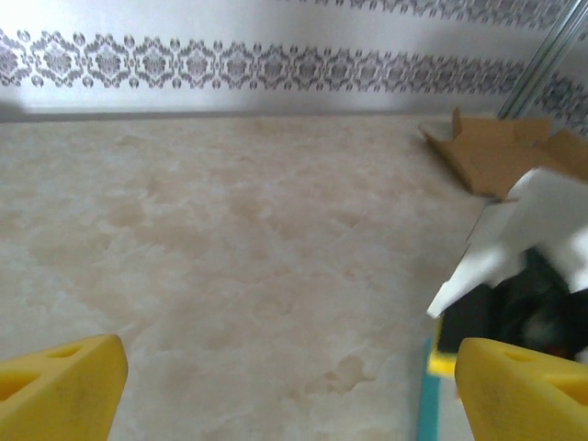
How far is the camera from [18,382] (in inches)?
2.83

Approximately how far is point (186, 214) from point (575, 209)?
35.1 cm

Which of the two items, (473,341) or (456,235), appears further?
(456,235)

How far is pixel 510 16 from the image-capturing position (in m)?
0.656

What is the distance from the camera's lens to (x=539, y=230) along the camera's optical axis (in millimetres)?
256

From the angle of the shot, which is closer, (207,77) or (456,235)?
(456,235)

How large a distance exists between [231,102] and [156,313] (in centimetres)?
38.8

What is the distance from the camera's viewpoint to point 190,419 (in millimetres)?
263

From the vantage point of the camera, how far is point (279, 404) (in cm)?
28.1

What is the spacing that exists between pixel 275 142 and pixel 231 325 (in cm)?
31.2

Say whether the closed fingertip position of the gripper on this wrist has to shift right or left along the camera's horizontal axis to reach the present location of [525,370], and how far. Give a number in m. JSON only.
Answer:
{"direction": "right", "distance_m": 0.047}

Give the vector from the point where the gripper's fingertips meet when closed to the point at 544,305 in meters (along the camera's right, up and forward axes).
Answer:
(0.126, -0.006, 0.083)

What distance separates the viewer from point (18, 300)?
30.3 centimetres

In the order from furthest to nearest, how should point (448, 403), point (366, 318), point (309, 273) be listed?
point (309, 273), point (366, 318), point (448, 403)

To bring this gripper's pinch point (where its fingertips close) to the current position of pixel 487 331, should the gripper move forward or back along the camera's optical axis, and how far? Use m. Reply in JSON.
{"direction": "forward", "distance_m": 0.106}

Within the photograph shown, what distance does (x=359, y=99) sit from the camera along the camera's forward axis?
670mm

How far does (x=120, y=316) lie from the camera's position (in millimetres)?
309

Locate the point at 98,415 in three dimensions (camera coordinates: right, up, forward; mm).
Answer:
(-44, -45, 83)

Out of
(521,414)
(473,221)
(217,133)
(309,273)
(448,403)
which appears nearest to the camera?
(521,414)

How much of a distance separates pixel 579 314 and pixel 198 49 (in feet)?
1.722

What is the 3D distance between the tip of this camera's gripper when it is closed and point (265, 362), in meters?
0.227

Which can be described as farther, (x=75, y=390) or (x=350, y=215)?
(x=350, y=215)

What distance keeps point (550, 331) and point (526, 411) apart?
130 millimetres

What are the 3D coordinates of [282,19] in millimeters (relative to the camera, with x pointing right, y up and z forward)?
(-8, 299, 527)

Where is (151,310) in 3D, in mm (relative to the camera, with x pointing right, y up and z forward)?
(-121, -77, 318)

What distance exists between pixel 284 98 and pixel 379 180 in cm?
22.4

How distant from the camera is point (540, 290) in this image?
7.10 inches
